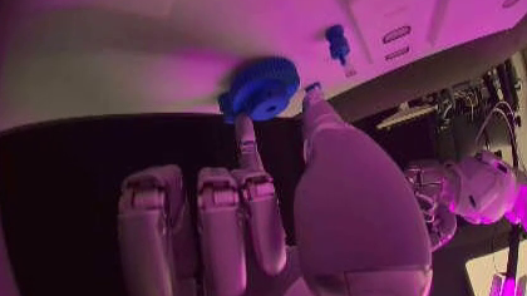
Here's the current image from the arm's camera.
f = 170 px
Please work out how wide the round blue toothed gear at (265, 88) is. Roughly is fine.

Probably around 43 mm.

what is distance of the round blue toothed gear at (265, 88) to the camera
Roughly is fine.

Roughly 128 mm.

